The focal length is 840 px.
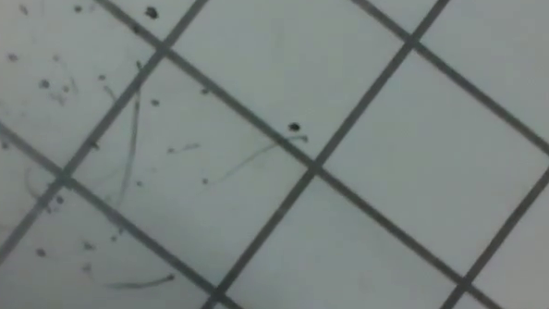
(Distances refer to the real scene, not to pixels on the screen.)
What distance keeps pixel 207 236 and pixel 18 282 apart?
4.6 cm

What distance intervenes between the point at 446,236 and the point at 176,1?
8.7 centimetres

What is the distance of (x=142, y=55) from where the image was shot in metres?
0.200

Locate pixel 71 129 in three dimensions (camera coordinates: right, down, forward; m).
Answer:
(-0.048, -0.006, 0.198)

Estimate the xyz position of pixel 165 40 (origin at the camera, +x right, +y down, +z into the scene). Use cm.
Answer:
(-2.6, -2.7, 20.0)

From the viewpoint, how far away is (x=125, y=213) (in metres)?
0.199

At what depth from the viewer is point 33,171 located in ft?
0.645

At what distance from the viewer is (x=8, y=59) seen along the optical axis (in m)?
0.196

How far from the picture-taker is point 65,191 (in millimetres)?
197

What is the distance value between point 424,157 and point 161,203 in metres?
0.065

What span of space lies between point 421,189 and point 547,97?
1.52 inches

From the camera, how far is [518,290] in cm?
20.9

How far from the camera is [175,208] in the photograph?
200 mm

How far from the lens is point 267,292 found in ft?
0.664

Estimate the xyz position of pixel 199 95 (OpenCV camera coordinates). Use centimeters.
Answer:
(-1.8, -1.4, 20.1)

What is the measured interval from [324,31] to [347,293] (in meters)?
0.064

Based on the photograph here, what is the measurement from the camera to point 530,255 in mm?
209

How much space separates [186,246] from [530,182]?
0.281 feet
